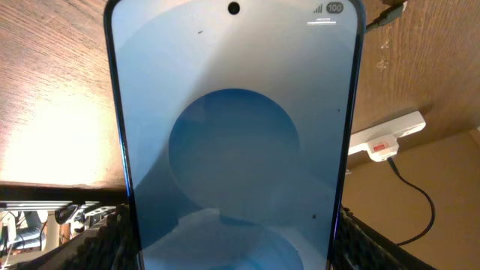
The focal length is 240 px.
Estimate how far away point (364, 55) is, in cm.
24.1
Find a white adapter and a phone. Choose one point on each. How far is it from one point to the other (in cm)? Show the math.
White adapter: pixel (373, 141), depth ≈ 44.1 cm
Phone: pixel (234, 70), depth ≈ 7.3 cm
Offset in the image plane ≈ 24.6 cm
Depth offset = 44.1 − 7.3 = 36.8 cm
Straight-line distance = √(offset in the image plane² + depth offset²) = √(24.6² + 36.8²) = 44.3 cm
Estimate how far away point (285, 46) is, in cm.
7.1
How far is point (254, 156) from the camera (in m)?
0.082
